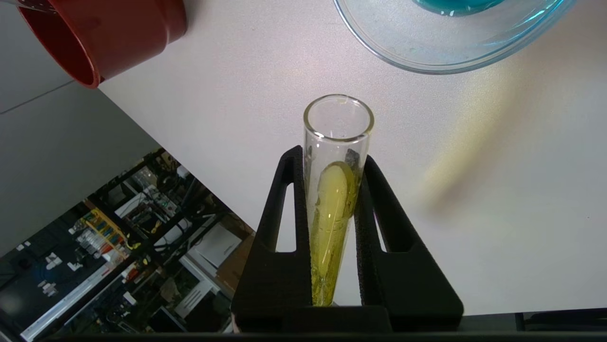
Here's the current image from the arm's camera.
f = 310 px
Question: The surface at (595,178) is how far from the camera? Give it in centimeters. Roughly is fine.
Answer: 15 centimeters

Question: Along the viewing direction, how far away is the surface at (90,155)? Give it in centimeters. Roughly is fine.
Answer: 69 centimeters

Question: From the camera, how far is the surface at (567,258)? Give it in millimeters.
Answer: 190 millimeters

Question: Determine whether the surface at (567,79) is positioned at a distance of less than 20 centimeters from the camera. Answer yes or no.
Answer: yes

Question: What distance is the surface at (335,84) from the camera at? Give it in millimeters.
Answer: 215 millimeters

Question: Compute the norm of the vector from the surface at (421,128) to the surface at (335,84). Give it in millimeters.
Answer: 66 millimeters

